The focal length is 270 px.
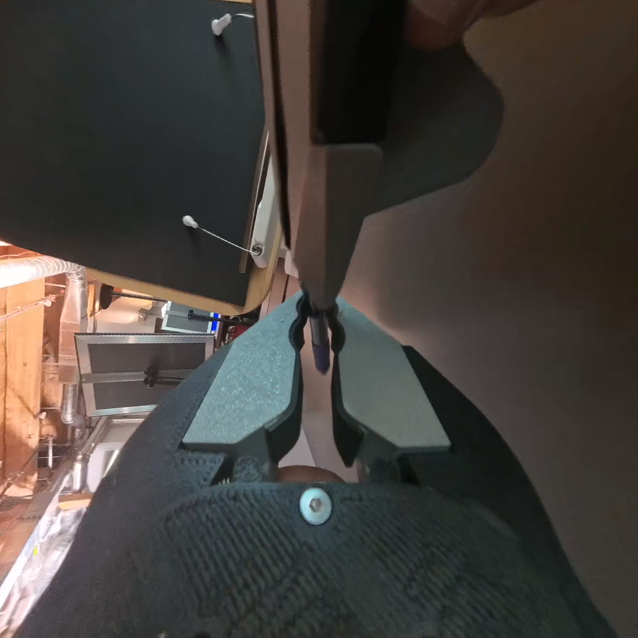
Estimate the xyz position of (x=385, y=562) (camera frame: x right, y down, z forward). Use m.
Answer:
(0.011, 0.039, 0.043)

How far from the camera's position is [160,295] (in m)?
0.306

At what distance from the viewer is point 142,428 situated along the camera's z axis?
0.221 feet

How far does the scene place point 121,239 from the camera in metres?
0.304

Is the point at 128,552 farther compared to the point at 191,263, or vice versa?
the point at 191,263

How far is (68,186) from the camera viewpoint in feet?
1.022

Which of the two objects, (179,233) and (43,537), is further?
(43,537)

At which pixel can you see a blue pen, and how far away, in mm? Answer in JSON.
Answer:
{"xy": [319, 348], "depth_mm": 136}

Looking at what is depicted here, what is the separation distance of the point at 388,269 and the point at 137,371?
74.7 cm

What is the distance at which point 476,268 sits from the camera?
14.9 centimetres

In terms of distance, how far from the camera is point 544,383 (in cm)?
11.3

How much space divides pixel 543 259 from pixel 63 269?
5206mm

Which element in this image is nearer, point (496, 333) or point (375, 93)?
point (375, 93)

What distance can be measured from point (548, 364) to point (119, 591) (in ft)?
0.485

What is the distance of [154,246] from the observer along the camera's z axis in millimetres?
299

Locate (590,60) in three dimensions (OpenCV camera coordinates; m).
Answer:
(0.116, -0.111, 0.115)

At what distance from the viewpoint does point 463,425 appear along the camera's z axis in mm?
69

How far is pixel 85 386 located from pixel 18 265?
346.4 centimetres
